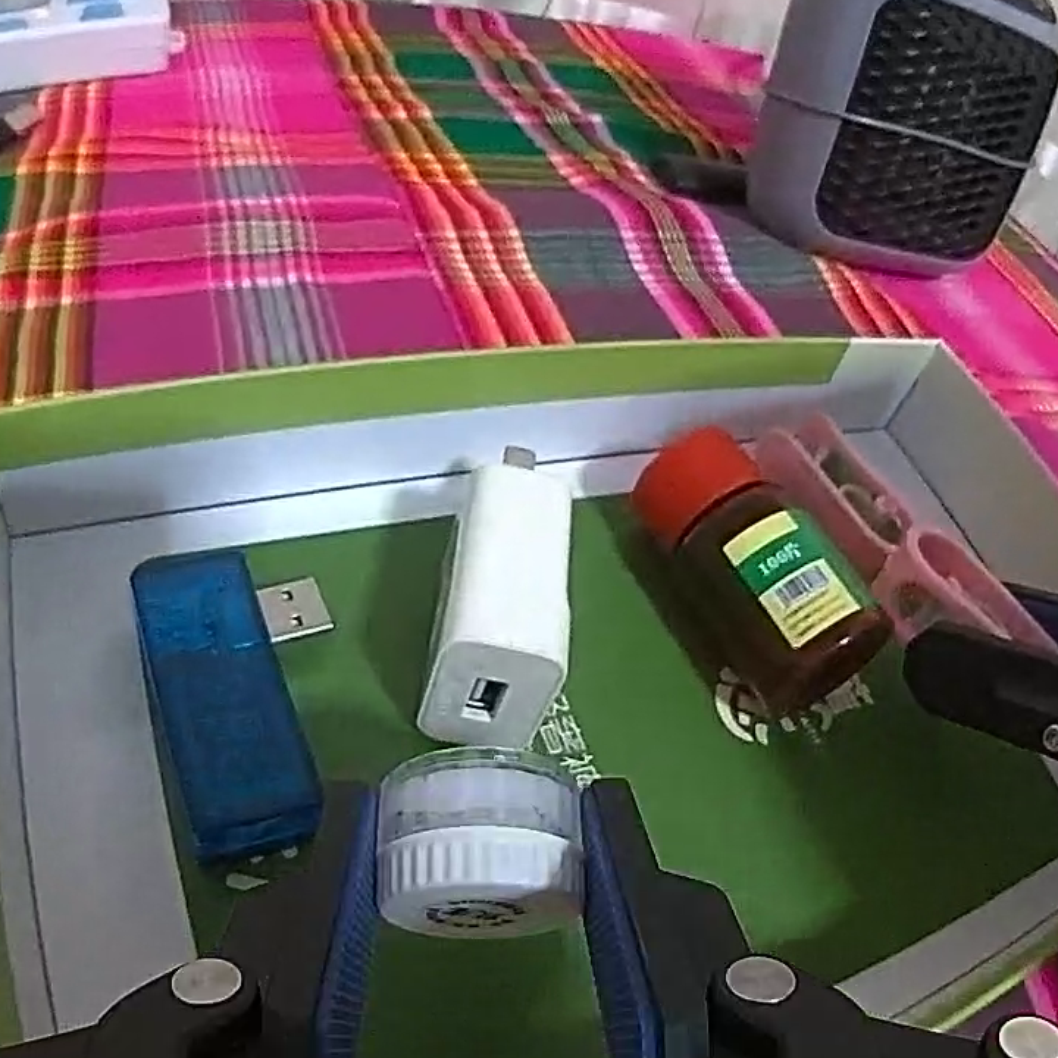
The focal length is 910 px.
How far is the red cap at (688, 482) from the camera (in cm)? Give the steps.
Physical span: about 2.6 cm
Opposite edges: (639, 518), (739, 446)
Span in the image = sqrt((739 - 639)^2 + (518 - 446)^2) = 123 px
Depth = focal length * physical span / span in the image = 910 * 2.6 / 123 = 19.2 cm
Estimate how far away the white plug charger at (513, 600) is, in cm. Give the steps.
Physical span: about 2.0 cm
Opposite edges: (445, 587), (569, 611)
Span in the image = sqrt((569 - 445)^2 + (611 - 587)^2) = 126 px
Depth = focal length * physical span / span in the image = 910 * 2.0 / 126 = 14.4 cm
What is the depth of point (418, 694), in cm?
16.5
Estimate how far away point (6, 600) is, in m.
0.155
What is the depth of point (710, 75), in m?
0.433
